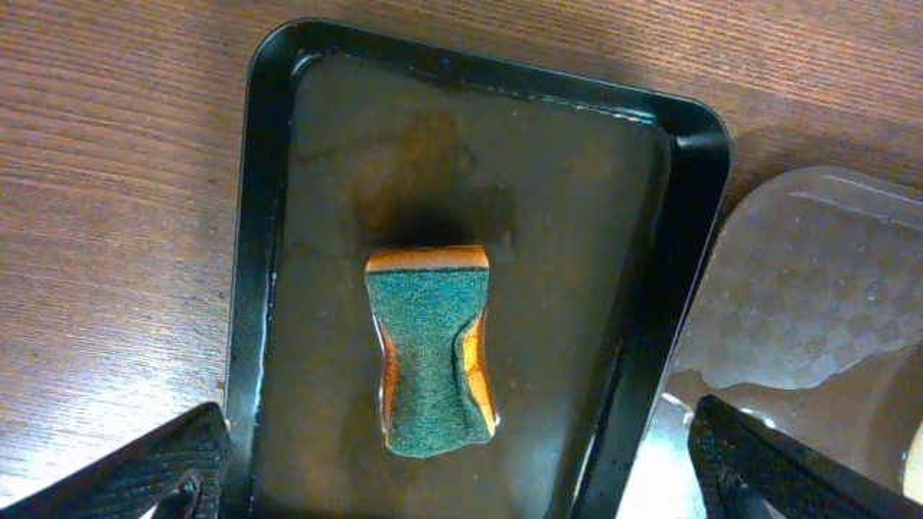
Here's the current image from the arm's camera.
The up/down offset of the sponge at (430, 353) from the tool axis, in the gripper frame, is 2.3 inches down.
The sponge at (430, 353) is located 4.6 inches from the end effector's fingertips.
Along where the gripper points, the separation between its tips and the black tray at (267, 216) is 5.2 inches.
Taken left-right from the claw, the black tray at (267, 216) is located 3.5 inches left.
